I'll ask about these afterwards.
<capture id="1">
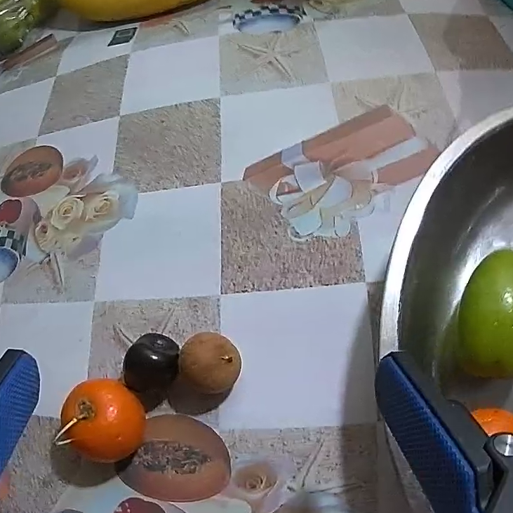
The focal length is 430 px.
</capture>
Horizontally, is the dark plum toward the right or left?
left
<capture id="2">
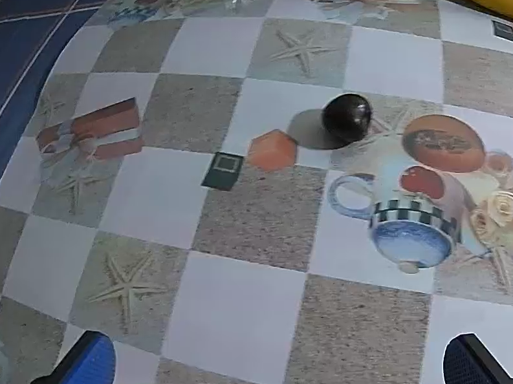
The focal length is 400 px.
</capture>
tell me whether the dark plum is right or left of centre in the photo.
right
